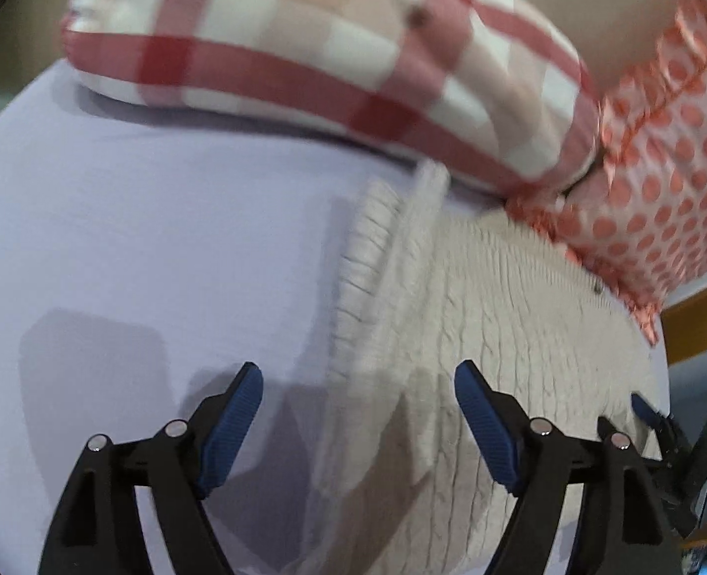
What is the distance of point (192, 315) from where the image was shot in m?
0.113

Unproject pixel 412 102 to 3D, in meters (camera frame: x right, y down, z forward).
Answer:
(0.032, -0.102, 0.144)

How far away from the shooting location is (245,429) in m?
0.088

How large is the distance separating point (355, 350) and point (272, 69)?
14.5 cm

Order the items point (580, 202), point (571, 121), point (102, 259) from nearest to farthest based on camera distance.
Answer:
point (102, 259), point (571, 121), point (580, 202)

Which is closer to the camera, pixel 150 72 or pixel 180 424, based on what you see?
pixel 180 424

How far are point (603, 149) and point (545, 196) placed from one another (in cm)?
7.5

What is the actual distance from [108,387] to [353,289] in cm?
11.6

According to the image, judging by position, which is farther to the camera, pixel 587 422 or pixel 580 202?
pixel 580 202

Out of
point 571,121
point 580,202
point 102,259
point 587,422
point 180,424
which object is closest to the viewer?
point 180,424

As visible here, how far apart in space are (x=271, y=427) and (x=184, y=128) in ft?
0.559

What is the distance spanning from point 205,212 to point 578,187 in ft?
0.926

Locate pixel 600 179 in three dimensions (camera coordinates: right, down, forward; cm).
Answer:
(21.0, -9.2, 18.4)

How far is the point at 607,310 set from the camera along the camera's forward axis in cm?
26.8

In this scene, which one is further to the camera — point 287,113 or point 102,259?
point 287,113

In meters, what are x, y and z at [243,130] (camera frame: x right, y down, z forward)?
(-0.067, -0.095, 0.158)

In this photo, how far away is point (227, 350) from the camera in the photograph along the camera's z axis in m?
0.115

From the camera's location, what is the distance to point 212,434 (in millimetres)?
68

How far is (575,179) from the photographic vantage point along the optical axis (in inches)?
7.56

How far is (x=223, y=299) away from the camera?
0.399ft

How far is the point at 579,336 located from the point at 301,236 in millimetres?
258

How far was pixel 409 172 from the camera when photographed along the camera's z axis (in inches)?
7.85

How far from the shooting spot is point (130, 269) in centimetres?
10.7
